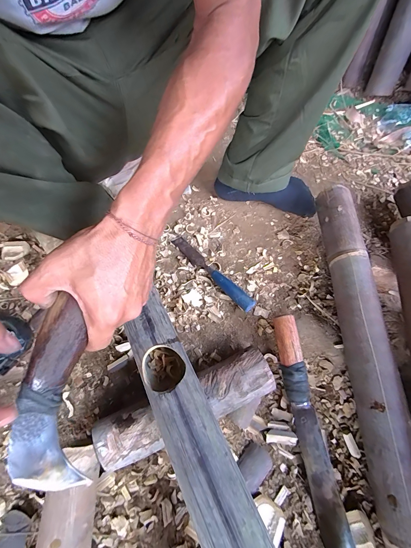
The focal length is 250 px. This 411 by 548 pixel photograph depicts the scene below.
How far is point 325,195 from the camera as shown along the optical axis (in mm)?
497

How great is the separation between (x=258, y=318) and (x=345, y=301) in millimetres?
149

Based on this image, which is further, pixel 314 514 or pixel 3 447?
pixel 3 447

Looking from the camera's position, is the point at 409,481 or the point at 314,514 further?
the point at 314,514

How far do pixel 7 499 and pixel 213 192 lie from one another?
652 mm

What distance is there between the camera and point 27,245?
1.850 ft

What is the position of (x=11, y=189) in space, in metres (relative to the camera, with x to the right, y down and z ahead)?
(-0.159, -0.069, 0.207)

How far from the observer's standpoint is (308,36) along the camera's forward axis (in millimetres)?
314

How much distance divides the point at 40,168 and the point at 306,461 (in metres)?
0.498

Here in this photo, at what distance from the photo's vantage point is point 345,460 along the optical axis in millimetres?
380

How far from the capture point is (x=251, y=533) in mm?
256

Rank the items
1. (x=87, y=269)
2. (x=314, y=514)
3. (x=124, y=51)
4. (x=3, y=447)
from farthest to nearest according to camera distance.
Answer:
(x=3, y=447) > (x=314, y=514) > (x=124, y=51) > (x=87, y=269)

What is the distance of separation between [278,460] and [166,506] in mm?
175

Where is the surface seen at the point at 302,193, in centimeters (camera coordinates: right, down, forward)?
(22.2, -18.5, 58.1)

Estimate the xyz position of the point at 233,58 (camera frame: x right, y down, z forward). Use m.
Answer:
(0.025, -0.195, 0.230)

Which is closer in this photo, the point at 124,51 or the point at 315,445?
the point at 124,51

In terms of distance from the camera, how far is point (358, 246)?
437mm

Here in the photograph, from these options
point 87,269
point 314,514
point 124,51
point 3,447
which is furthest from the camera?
point 3,447

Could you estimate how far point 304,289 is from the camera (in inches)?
19.57

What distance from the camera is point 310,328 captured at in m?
0.445

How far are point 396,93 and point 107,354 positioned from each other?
40.37 inches

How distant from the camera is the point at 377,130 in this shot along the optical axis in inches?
26.72

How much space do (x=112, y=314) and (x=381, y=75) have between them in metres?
0.952
